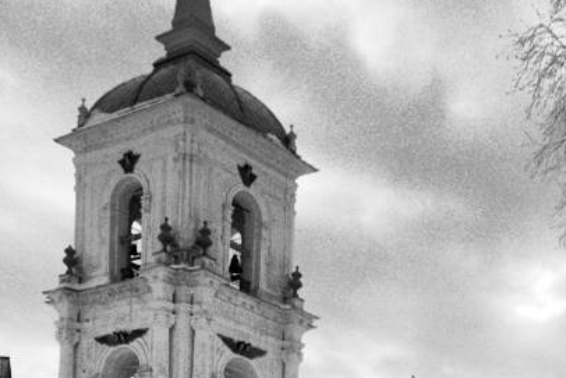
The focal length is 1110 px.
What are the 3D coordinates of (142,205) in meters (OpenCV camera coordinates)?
(-4.49, 0.58, 37.31)

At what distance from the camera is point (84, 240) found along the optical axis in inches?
1523

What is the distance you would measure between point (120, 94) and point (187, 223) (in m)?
6.02

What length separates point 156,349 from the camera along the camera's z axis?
3476cm

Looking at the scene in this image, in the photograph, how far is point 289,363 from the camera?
38006 mm

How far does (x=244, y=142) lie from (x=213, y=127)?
149cm

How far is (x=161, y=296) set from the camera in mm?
34964

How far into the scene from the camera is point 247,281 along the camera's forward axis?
38293mm

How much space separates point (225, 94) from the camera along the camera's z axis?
3875 centimetres

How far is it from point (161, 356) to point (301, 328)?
5610 mm

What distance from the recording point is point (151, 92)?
38.4 m

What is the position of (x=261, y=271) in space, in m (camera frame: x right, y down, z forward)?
(-0.72, 2.81, 38.41)

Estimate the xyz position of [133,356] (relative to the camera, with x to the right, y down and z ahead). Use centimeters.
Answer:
(-481, 544, 3682)

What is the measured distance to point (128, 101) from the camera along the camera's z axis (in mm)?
38836

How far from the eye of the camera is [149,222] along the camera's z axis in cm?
3685
